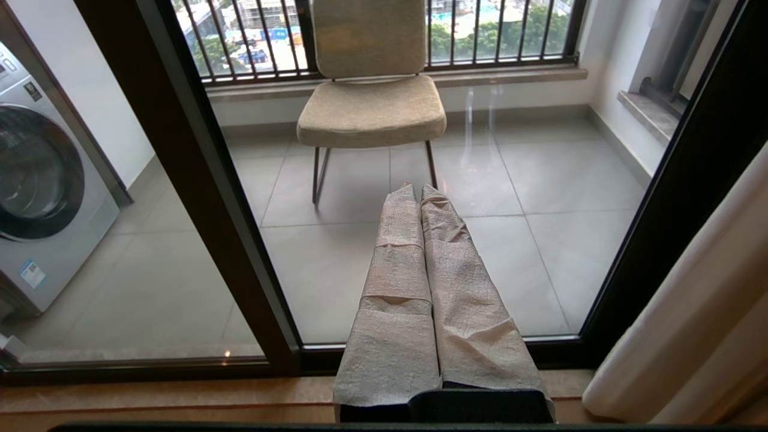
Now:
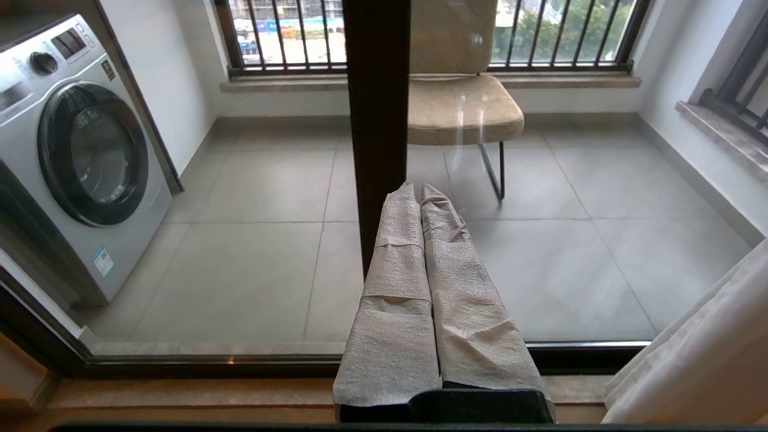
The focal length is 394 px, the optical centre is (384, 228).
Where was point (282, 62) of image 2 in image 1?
[230, 73]
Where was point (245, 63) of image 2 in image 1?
[195, 75]
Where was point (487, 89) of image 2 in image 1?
[418, 89]
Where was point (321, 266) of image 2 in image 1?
hidden
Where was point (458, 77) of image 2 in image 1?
[399, 78]
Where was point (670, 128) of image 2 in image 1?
[615, 119]
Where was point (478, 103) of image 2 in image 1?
[404, 104]
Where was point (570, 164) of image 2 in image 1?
[515, 160]
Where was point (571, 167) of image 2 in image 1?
[516, 163]
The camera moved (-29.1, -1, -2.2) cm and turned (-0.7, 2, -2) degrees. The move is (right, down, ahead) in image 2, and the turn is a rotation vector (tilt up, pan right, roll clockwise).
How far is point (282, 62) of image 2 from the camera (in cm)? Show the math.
Same point in image 1: (230, 73)
Lens distortion: small
Corrected for the turn = (230, 73) rotated by (0.7, -2, 2) degrees = (219, 60)
Shift in x = 219 − 282 = -63 px
Pixels from centre = 219 − 384 = -165 px
Depth = (focal length × move right − pixels from centre × move ahead) ÷ shift = (394 × (-29.1) − (-165) × (-2.2)) ÷ (-63) = (-11465.4 − 363) ÷ (-63) = -11828.4 ÷ (-63) = 187.8 cm
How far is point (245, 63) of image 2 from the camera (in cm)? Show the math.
Same point in image 1: (195, 75)
Lens distortion: small
Corrected for the turn = (195, 75) rotated by (0.7, -2, 2) degrees = (182, 60)
Shift in x = 182 − 245 = -63 px
Pixels from centre = 182 − 384 = -202 px
Depth = (focal length × move right − pixels from centre × move ahead) ÷ shift = (394 × (-29.1) − (-202) × (-2.2)) ÷ (-63) = (-11465.4 − 444.4) ÷ (-63) = -11909.8 ÷ (-63) = 189.0 cm
